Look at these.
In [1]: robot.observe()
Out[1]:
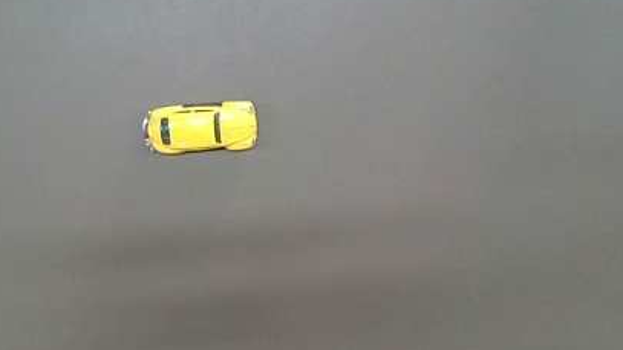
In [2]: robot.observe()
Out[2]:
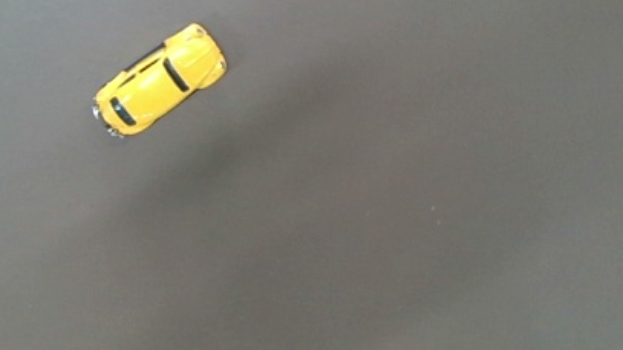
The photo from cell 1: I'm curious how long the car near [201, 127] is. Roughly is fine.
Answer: 11 centimeters.
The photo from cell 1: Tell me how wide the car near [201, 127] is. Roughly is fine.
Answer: 4 centimeters.
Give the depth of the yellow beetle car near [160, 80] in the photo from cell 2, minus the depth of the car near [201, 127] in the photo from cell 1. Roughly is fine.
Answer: -12 centimeters.
